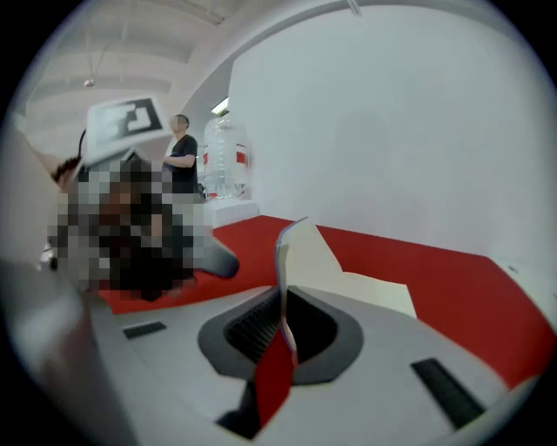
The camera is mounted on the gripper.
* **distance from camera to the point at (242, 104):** 726 mm
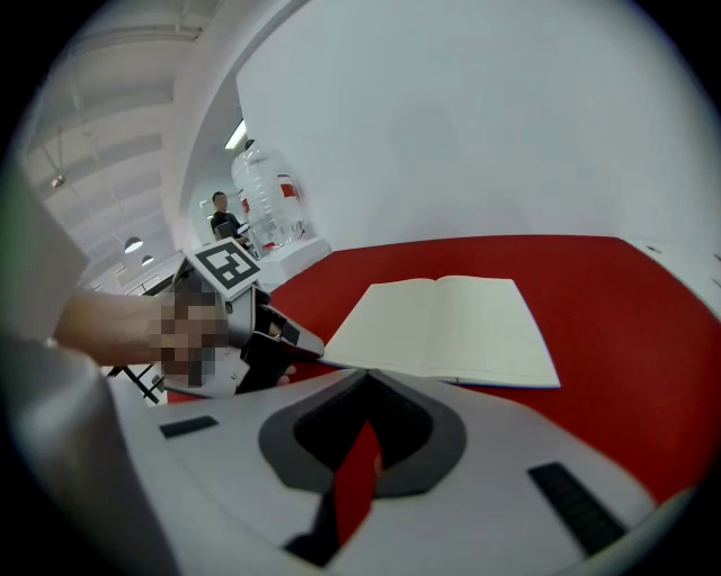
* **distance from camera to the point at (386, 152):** 502 mm
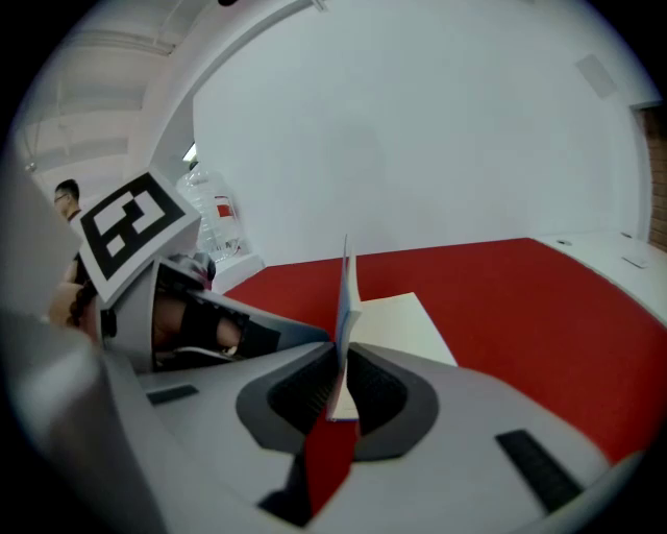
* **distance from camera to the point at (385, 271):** 428 mm
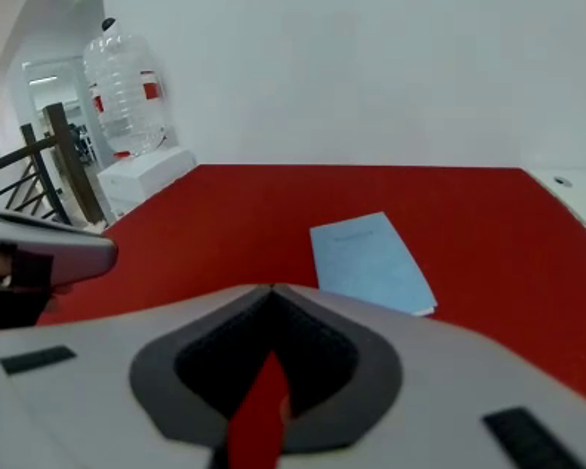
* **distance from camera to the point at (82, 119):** 3145 mm
